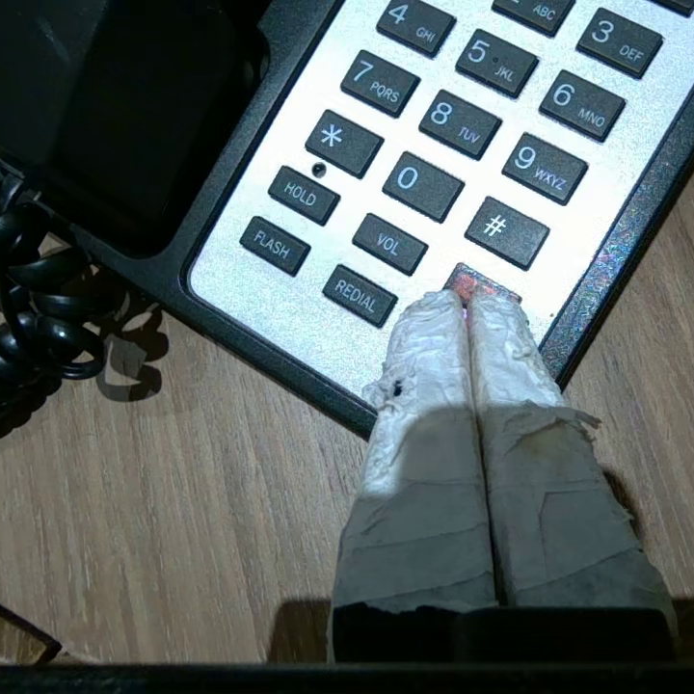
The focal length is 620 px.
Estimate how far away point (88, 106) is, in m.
0.11
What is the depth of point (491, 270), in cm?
12.7
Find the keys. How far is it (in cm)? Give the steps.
Location: (465, 126)
Edge pixels: (428, 109), (490, 140)
Span in the image = sqrt((490 - 428)**2 + (140 - 109)**2) = 69 px
Actual span ~ 1.5 cm
Distance = focal length * actual span / span in the image = 620 * 1.5 / 69 = 13.5 cm
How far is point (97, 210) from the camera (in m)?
0.12
